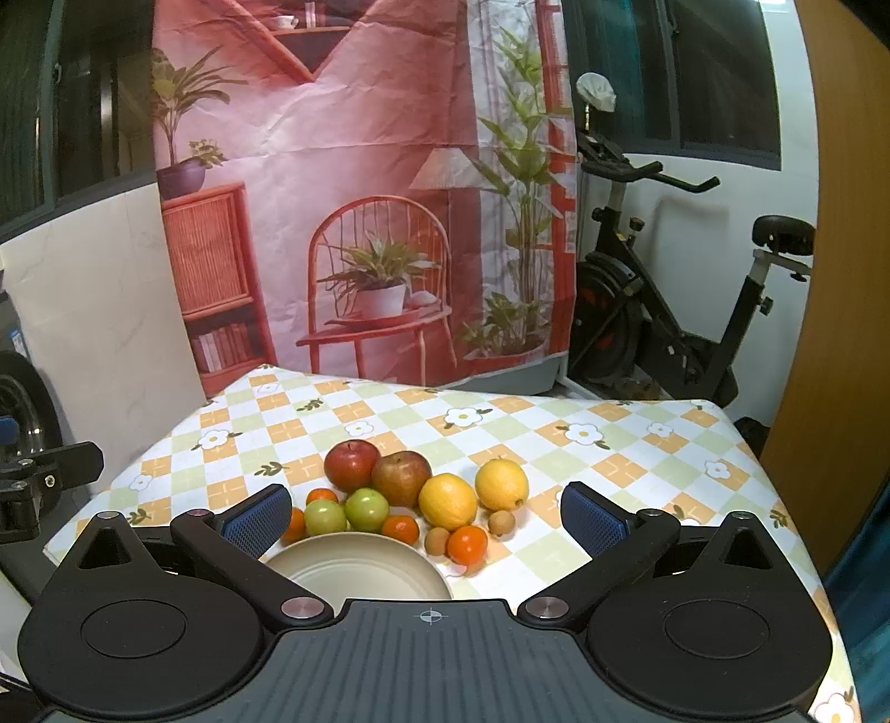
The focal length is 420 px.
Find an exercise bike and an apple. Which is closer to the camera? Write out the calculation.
Exercise bike: pixel (626, 325), depth ~ 133.1 cm
Apple: pixel (350, 460), depth ~ 46.0 cm
Compare the depths: 46.0 < 133.1
Closer to the camera: apple
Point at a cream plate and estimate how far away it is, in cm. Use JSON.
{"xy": [338, 565], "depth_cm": 37.7}
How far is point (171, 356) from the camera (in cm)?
116.4
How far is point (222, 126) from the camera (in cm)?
74.6
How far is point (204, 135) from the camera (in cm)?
73.5
